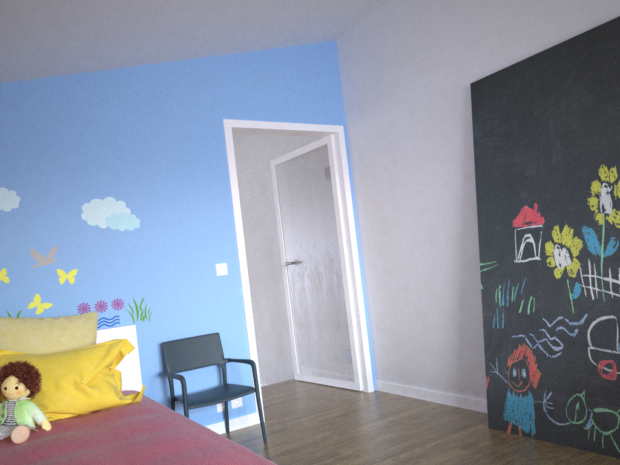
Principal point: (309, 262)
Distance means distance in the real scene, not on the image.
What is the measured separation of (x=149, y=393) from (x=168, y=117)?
1.79m

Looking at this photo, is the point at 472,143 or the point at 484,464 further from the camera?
the point at 472,143

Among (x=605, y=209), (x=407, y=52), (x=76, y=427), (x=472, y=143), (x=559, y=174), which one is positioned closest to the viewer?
(x=76, y=427)

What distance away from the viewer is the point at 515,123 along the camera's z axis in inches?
115

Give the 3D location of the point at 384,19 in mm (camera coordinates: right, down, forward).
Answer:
(529, -1734, 3826)

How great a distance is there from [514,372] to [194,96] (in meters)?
2.67

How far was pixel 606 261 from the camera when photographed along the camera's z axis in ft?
8.21

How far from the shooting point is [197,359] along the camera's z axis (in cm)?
344

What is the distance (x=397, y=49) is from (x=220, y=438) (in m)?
2.92

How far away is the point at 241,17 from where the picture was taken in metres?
3.20

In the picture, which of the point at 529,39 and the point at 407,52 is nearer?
the point at 529,39

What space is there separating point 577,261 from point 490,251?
0.53m

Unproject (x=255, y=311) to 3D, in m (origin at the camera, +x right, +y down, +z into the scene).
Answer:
(-0.62, 0.56, 6.02)

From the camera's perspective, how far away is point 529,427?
2844 mm

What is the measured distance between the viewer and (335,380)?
4.52m

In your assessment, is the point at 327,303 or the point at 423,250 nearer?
the point at 423,250

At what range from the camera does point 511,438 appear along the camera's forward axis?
2.87m

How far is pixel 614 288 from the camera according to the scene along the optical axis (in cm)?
247

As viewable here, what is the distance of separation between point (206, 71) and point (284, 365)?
306 cm

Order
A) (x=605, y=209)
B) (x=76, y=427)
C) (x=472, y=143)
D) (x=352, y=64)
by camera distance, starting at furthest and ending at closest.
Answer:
1. (x=352, y=64)
2. (x=472, y=143)
3. (x=605, y=209)
4. (x=76, y=427)

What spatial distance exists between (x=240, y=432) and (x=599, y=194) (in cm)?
255

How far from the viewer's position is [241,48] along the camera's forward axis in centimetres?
377

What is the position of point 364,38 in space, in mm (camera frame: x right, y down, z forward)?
(407, -1680, 4028)
